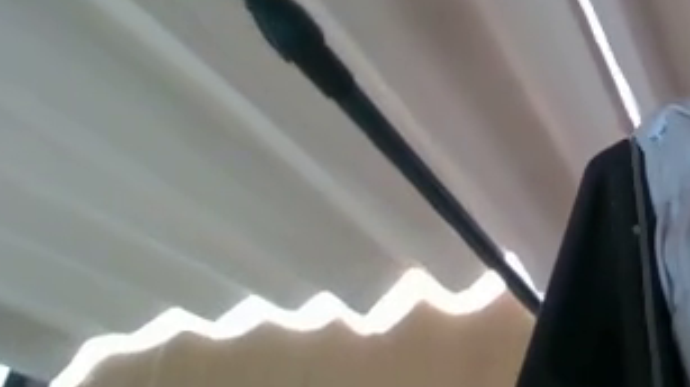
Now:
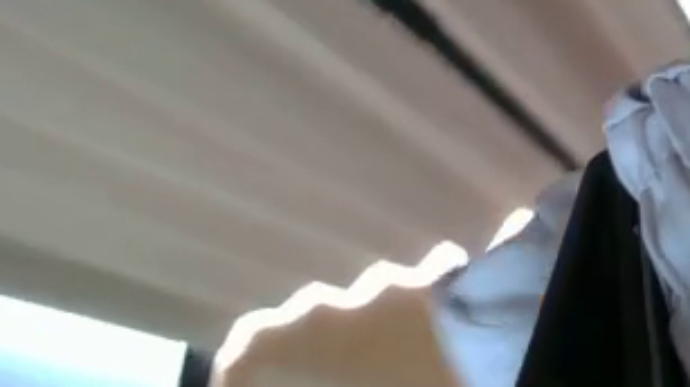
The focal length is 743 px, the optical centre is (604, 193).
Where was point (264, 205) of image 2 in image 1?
[131, 227]
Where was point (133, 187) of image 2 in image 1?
out of view
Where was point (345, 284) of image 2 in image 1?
[213, 316]
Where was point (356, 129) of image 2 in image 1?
[249, 160]
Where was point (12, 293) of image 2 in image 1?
out of view
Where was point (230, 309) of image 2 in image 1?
[76, 331]
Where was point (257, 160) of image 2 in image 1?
[130, 179]
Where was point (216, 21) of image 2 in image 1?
[102, 26]
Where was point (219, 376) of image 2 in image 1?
out of view
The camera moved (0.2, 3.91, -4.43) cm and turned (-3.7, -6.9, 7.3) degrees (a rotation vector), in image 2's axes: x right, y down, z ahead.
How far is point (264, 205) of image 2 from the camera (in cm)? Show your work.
Same point in image 1: (131, 227)
Lens distortion: small
Without the rotation = (131, 227) rotated by (3.7, 6.9, -7.3) degrees = (254, 229)
Shift in y = 229 - 205 = 24 px
Pixels from centre = 229 - 193 = 36 px
Depth = (focal length * move down - pixels from centre * move ahead) / shift = (743 * 3.91 - 36 * (-4.43)) / 24 = (2905.13 - (-159.48)) / 24 = 3064.61 / 24 = 127.7 cm
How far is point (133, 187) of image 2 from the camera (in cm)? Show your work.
Same point in image 1: out of view, so can't triangulate
Estimated depth: about 115.4 cm
